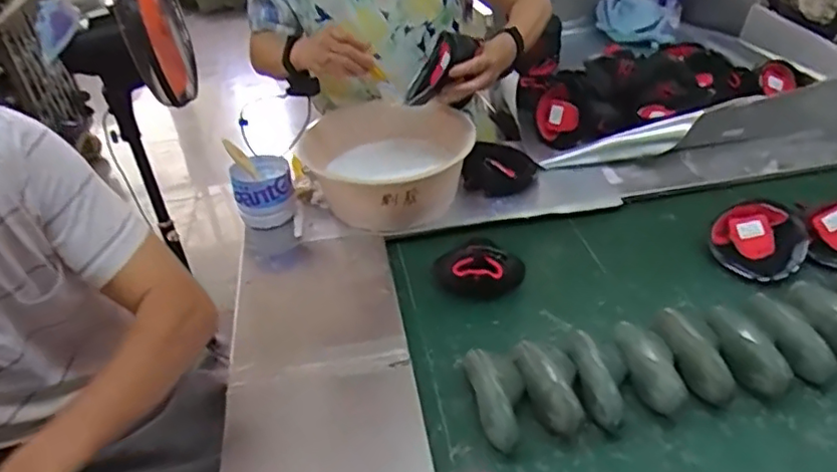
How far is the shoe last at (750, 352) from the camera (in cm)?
83.3
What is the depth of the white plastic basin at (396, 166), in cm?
113.8
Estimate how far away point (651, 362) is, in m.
0.797
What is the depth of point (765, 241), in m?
0.972
